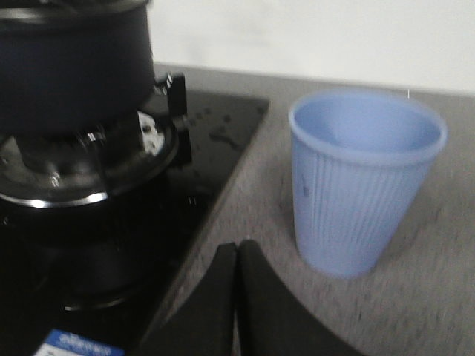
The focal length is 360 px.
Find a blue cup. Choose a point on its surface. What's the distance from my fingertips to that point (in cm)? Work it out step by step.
Where the fingertips would meet: at (242, 268), depth ≈ 11.7 cm
Blue cup: at (364, 178), depth ≈ 18.3 cm
Ahead = object depth - fingertip depth = 18.3 - 11.7 = 6.6 cm
Right of the fingertips ≈ 6.1 cm
Down from the fingertips ≈ -2.8 cm
Total distance = sqrt(ahead^2 + right^2 + down^2) = sqrt(6.6^2 + 6.1^2 + (-2.8)^2) = 9.4 cm
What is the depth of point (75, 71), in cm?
25.6
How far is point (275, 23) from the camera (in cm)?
51.1
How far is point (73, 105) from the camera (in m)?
0.267
